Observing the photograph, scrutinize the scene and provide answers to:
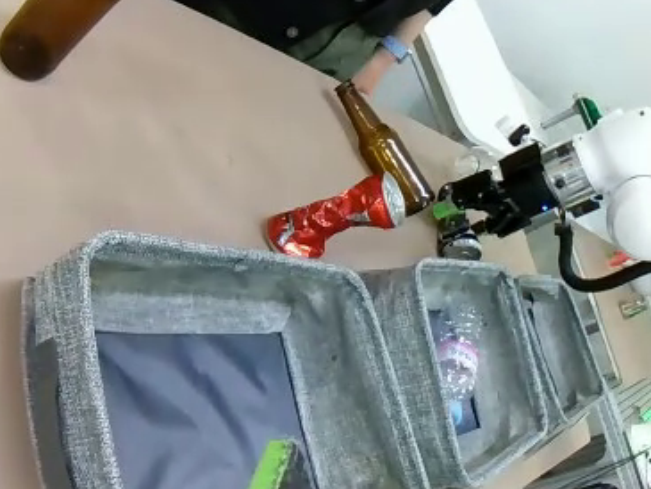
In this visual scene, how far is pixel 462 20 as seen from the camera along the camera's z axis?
1.649 metres

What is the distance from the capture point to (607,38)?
2673 millimetres

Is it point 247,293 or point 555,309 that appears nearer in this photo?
point 247,293

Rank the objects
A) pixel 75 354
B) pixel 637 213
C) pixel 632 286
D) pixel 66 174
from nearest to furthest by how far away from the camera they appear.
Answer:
pixel 75 354, pixel 66 174, pixel 637 213, pixel 632 286

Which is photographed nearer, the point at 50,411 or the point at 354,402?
the point at 50,411

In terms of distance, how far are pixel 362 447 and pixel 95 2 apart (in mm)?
407

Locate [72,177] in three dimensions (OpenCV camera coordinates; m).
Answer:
(-0.188, -0.050, 0.455)

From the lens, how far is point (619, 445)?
1846mm

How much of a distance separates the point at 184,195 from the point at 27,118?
0.504 ft

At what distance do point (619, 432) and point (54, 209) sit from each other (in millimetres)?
1918

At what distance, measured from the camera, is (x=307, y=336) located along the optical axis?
1.841ft

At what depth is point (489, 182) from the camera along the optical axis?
855 millimetres

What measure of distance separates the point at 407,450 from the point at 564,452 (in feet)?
2.048

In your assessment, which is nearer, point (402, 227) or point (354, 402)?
point (354, 402)

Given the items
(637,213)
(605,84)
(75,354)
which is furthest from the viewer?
(605,84)

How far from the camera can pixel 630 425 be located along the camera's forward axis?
193.7 cm

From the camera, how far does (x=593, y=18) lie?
253.8 cm

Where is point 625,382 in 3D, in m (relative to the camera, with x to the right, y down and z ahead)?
(0.942, 0.433, 1.857)

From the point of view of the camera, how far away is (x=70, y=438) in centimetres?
32.4

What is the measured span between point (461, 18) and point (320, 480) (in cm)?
141.7

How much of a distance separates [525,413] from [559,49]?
234.5 centimetres

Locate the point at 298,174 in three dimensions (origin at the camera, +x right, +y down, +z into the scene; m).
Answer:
(-0.029, -0.076, 0.700)

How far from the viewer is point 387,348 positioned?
1.754ft
